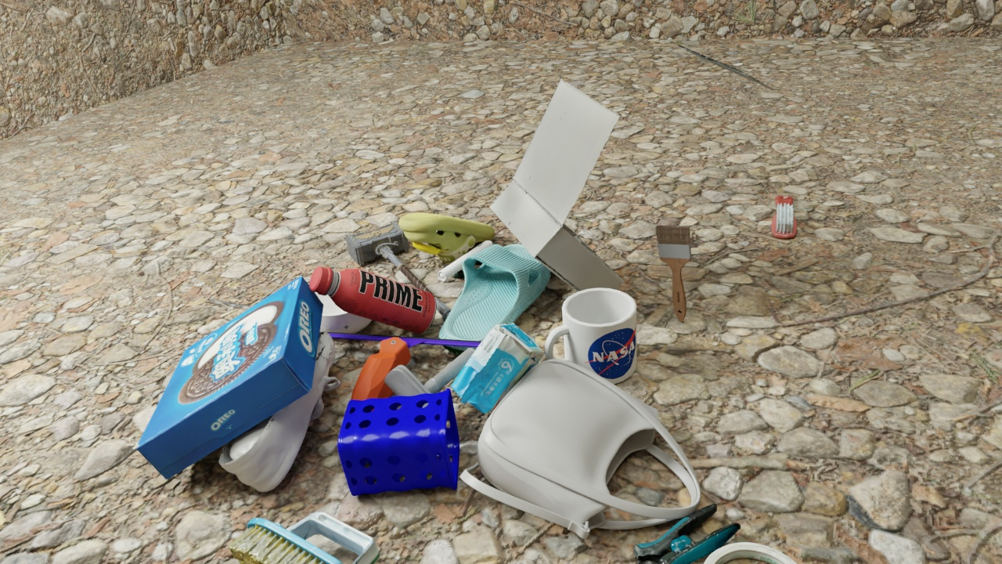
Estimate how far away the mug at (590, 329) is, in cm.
90.7
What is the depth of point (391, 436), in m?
0.733
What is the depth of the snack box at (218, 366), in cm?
87.6
